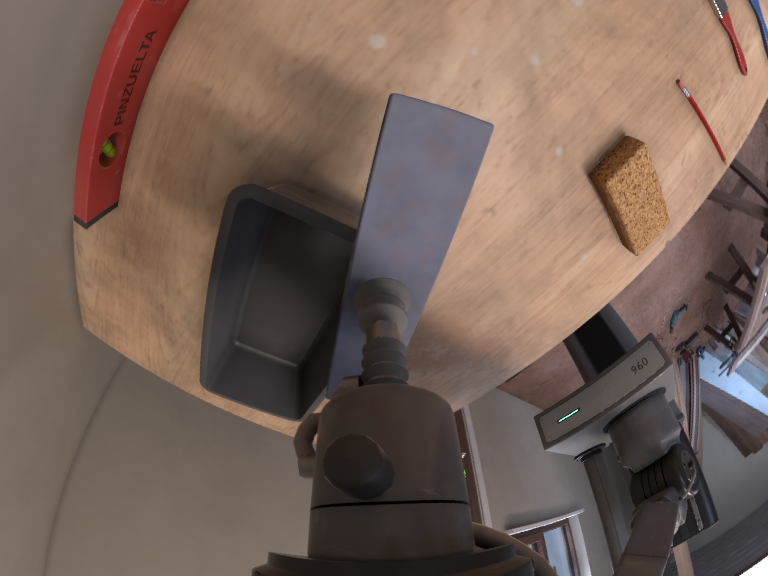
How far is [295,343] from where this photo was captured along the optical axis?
0.32 meters

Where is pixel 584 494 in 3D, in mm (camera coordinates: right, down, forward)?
(1854, 1910, 1749)

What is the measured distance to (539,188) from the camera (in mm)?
216

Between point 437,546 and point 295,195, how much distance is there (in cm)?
19.9

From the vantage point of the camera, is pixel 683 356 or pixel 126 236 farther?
pixel 683 356

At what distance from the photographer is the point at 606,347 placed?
0.66 metres

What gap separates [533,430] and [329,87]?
249.4cm

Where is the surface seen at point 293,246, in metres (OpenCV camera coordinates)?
(-0.079, -0.036, 0.244)

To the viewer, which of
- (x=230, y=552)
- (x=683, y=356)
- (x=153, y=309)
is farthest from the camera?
(x=683, y=356)

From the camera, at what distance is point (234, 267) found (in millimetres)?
203

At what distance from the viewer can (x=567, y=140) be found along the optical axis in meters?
0.19

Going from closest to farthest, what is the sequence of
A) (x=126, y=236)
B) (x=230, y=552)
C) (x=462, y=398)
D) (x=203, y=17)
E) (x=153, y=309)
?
(x=203, y=17) → (x=126, y=236) → (x=153, y=309) → (x=462, y=398) → (x=230, y=552)

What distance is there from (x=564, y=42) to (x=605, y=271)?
0.25 m

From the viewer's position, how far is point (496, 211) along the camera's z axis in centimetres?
23.0

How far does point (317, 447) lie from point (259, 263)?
221 millimetres

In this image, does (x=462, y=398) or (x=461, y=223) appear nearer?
(x=461, y=223)

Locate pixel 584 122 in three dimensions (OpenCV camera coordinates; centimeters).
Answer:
(16.9, -13.9, 17.6)

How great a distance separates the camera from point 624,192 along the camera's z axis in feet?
0.60

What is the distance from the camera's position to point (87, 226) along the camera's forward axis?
0.531 feet

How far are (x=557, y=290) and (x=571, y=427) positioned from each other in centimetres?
32.0

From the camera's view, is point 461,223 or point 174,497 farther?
point 174,497

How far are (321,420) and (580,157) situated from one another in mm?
270

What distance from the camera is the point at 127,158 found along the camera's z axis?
177 millimetres
